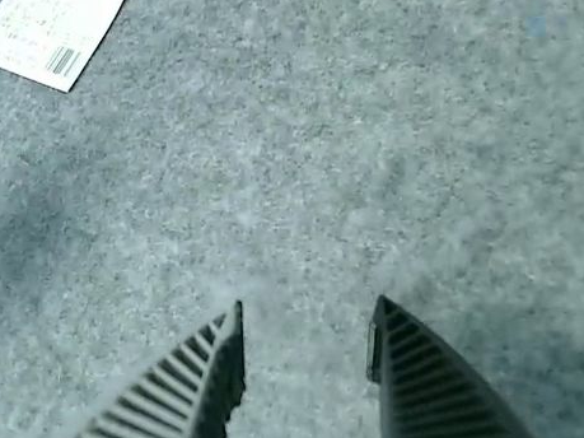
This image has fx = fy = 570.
Input: Which lies at a shorter distance from the camera: pixel [186, 69] or the white paper label @ [51, 1]?
Output: pixel [186, 69]
Input: how far away is pixel [312, 185] from the camera in this shot
Answer in cm. Just the number.
Output: 20
Input: For the log: distance between the white paper label @ [51, 1] and pixel [186, 69]? Answer in cm. Just the number.
Output: 10
Input: What is the direct line distance between pixel [129, 255] and pixel [312, 185]? Answer in cm. Just the number.
Output: 8
Input: Distance from pixel [337, 42] to pixel [244, 201]? Answer in cm. Just the number.
Output: 7
Input: What's the spatial distance between pixel [36, 292] and pixel [452, 282]? Answer in cm. Just the number.
Output: 16
Input: is pixel [452, 282] behind pixel [36, 292] depth-wise
True or false?
Output: False.
Input: Say the depth of pixel [244, 201]. Answer in cm. Just the number.
Output: 21
